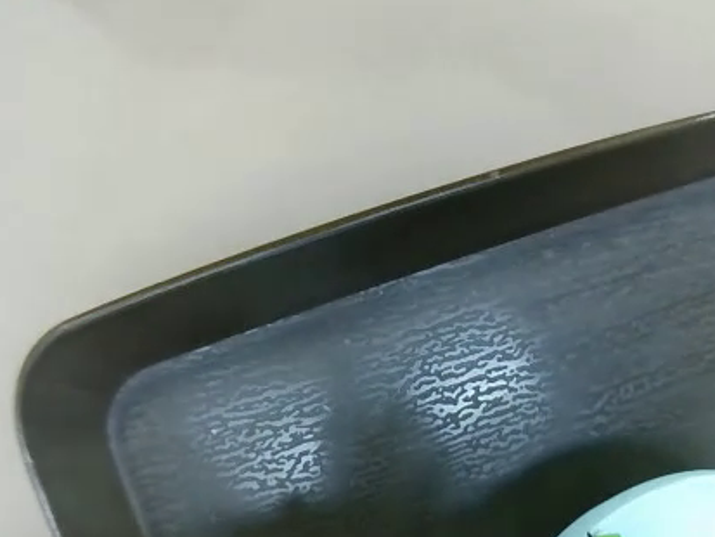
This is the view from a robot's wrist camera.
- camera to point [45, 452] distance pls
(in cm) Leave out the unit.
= 16.8
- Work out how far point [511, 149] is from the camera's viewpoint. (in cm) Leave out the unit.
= 20.0
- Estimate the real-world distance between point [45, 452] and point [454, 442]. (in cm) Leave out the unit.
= 12.6
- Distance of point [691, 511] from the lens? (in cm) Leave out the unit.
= 14.0
